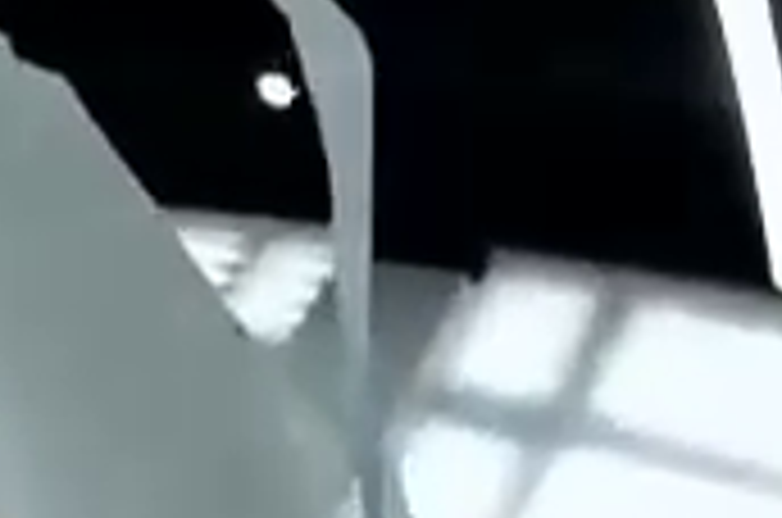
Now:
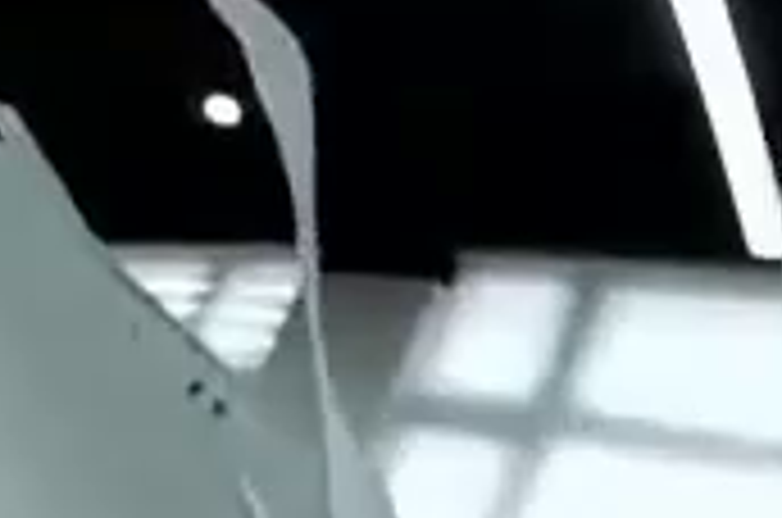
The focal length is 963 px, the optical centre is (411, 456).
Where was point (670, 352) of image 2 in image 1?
[688, 368]
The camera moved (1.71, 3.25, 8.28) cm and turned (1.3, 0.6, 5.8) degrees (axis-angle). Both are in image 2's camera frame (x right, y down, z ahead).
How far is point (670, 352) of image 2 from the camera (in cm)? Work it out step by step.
In image 1: (688, 368)
Lens distortion: too large to triangulate
Depth by eye ≈ 308.0 cm
